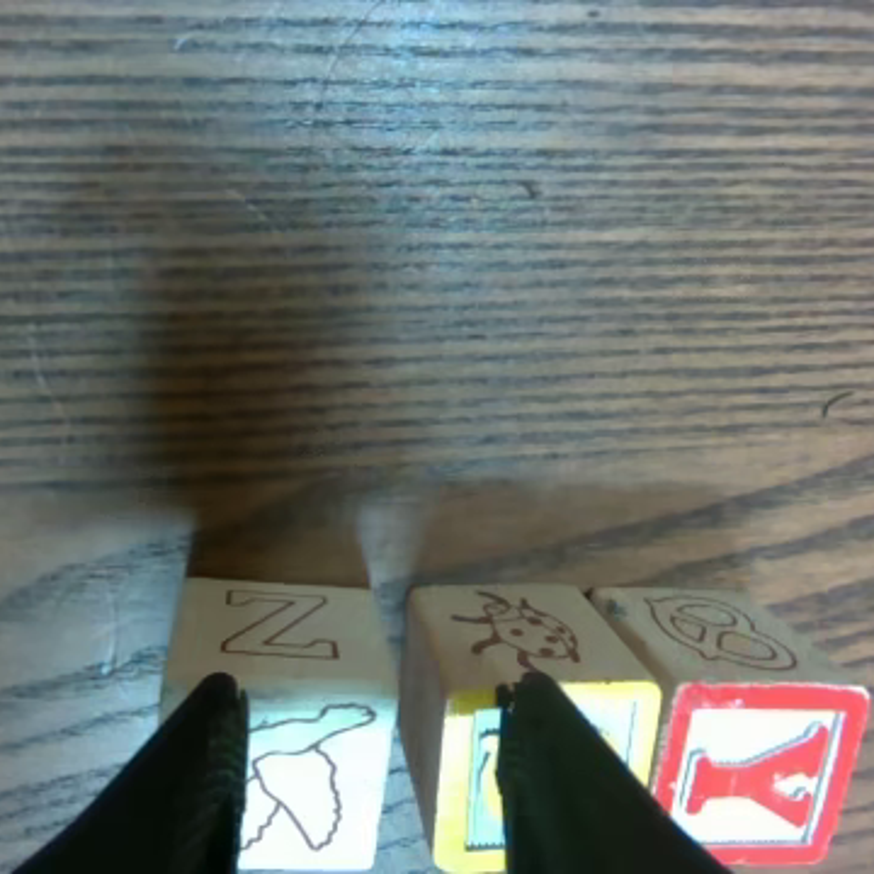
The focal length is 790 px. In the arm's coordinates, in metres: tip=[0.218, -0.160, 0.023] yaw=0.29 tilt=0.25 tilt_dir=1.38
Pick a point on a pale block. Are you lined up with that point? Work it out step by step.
Pale block: pixel (290, 634)
Where the gripper would land: (351, 688)
Offset right in the image ≈ -0.007 m
Offset up in the image ≈ 0.002 m
Image right, in the arm's axes = (cos(yaw), sin(yaw)) = (cos(0.29), sin(0.29)) = (0.958, 0.286)
Image up, in the arm's axes = (-sin(yaw), cos(yaw)) = (-0.286, 0.958)
Move = offset right × image right + offset up × image up = -0.007 × (0.958, 0.286) + 0.002 × (-0.286, 0.958) = (-0.007, 0.000) m
Target = tip + move = (0.218, -0.160) + (-0.007, 0.000) = (0.211, -0.160) m
Length of the move = √((-0.007)² + 0.000²) = 0.007 m
Lined up (within 0.02 m)? 0.007 < 0.02, so yes
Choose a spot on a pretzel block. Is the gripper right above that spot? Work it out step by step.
Pretzel block: pixel (768, 707)
Where the gripper would land: (351, 688)
Offset right in the image ≈ 0.058 m
Offset up in the image ≈ -0.006 m
Image right, in the arm's axes = (cos(yaw), sin(yaw)) = (cos(0.29), sin(0.29)) = (0.958, 0.286)
Image up, in the arm's axes = (-sin(yaw), cos(yaw)) = (-0.286, 0.958)
Move = offset right × image right + offset up × image up = 0.058 × (0.958, 0.286) + (-0.006) × (-0.286, 0.958) = (0.057, 0.011) m
Target = tip + move = (0.218, -0.160) + (0.057, 0.011) = (0.275, -0.149) m
Length of the move = √(0.057² + 0.011²) = 0.058 m
Lined up (within 0.02 m)? 0.058 ≥ 0.02, so no
